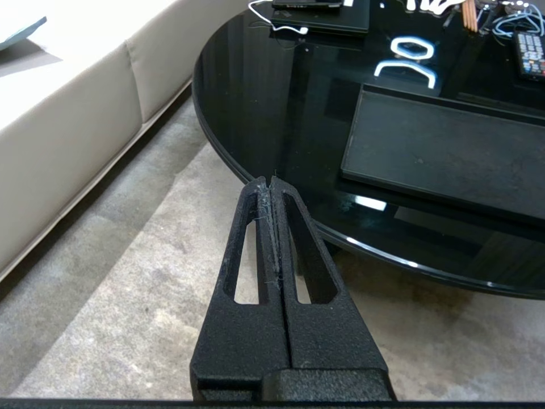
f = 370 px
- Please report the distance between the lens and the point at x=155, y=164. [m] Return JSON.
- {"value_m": 1.168}
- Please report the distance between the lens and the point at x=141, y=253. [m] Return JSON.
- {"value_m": 0.930}
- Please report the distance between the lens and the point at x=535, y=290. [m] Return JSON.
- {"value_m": 0.433}
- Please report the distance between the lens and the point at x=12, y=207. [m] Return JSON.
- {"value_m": 0.671}
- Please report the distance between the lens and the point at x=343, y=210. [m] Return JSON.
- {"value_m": 0.494}
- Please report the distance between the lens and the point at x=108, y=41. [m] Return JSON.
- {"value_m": 0.847}
